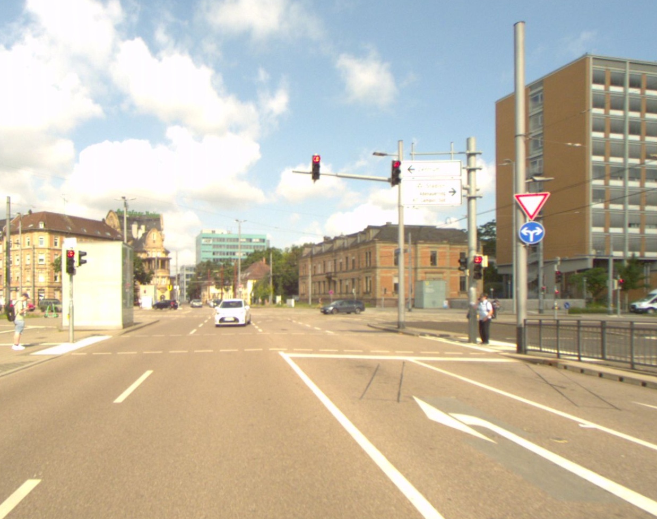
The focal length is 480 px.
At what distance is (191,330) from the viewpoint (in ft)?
73.6

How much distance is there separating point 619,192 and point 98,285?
8243cm

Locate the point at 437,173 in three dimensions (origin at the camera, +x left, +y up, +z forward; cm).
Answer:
(-297, 250, 1565)

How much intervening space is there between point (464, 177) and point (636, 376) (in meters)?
6.97

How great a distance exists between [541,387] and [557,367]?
3.18 m

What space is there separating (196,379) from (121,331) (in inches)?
524

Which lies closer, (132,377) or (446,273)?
(132,377)

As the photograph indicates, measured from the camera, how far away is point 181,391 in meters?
7.90

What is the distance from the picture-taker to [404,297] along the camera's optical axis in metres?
81.5

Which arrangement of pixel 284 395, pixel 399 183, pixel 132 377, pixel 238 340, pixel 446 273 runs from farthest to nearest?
pixel 446 273 → pixel 238 340 → pixel 399 183 → pixel 132 377 → pixel 284 395

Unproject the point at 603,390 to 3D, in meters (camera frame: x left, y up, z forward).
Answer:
(-4.90, -2.48, 10.09)

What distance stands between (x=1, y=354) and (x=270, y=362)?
28.1 feet

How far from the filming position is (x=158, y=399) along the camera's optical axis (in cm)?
721

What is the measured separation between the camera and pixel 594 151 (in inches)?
3248

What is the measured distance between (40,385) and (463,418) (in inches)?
297

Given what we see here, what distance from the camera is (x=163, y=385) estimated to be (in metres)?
8.49

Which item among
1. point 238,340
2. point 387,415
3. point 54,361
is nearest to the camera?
point 387,415

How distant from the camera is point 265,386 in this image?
862 cm

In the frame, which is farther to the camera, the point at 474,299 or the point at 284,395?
the point at 474,299

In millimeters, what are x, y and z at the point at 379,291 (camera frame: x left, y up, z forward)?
(-7076, -5278, 80325)

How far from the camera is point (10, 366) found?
34.2 ft

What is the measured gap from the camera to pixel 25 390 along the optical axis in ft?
25.5

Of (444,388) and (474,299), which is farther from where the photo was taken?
(474,299)
